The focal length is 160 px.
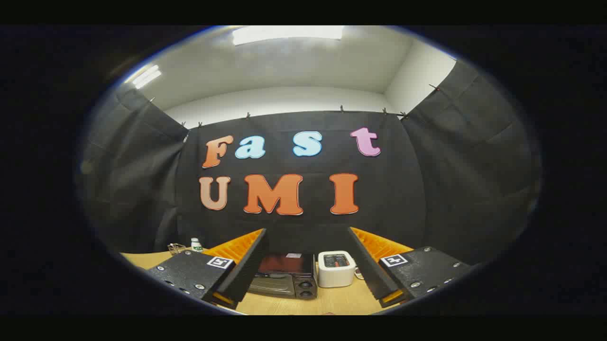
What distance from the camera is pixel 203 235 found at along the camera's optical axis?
87.1 centimetres

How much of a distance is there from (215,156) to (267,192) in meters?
0.558

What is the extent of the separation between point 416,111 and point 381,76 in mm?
1535

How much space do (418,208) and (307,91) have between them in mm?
2169

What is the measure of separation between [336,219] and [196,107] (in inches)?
104.39

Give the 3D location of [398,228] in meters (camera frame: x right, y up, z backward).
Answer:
(0.560, -0.363, -0.792)

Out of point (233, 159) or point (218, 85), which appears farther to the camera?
point (218, 85)

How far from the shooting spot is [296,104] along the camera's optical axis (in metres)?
1.854

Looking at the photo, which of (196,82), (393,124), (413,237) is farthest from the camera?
(196,82)

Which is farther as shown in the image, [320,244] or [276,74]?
[276,74]

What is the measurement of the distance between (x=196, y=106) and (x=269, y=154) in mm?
2049

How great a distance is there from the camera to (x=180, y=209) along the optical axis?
2.945 feet

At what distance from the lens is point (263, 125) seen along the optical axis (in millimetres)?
1078

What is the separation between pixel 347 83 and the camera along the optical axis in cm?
198.0

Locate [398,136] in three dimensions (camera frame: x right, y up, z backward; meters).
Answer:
(0.661, 0.335, -0.951)

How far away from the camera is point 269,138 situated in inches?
40.76

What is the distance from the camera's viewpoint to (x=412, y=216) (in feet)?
2.585

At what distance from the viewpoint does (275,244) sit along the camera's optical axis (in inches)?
32.72

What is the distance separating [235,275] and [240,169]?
1.014m

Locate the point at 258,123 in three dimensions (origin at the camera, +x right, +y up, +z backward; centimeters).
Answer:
(-37.4, 46.8, -108.7)

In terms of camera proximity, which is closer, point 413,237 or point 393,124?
point 413,237

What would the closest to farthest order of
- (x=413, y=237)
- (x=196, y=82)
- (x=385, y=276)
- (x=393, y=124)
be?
(x=385, y=276) < (x=413, y=237) < (x=393, y=124) < (x=196, y=82)

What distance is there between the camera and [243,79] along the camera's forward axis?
5.677 feet
